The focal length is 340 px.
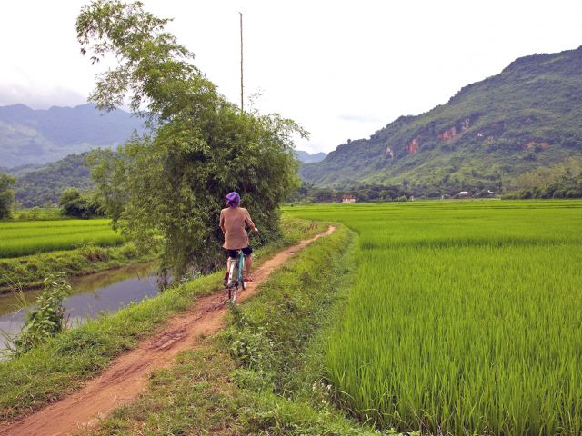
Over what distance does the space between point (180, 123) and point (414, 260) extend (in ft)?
25.9

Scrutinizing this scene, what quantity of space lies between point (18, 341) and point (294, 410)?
14.5 ft

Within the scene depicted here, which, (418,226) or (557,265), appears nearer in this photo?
(557,265)

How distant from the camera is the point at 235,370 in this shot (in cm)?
357

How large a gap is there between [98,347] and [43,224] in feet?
80.1

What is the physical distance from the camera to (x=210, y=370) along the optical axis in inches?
145

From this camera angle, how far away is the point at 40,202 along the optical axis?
66.9 meters

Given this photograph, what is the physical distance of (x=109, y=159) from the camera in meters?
11.5

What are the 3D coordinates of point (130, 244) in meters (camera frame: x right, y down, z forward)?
(-8.09, 1.35, 17.05)

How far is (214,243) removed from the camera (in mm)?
10625

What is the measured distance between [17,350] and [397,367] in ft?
16.7

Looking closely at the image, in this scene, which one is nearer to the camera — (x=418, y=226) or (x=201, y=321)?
(x=201, y=321)

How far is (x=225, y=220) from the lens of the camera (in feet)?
20.3

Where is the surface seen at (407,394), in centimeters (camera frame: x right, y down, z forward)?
(103, 156, 298)

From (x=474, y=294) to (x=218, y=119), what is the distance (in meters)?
8.88

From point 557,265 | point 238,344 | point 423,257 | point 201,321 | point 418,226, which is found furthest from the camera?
point 418,226

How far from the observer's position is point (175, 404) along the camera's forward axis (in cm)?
303

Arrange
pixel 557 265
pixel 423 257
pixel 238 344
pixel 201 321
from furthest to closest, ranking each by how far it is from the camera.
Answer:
pixel 423 257 > pixel 557 265 > pixel 201 321 > pixel 238 344

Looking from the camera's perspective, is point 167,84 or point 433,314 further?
point 167,84

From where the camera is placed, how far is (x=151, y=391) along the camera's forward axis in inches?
129

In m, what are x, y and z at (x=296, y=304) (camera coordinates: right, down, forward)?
(0.11, 1.62, 6.31)

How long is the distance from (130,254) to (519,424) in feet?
56.0

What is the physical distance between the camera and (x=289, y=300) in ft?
21.0
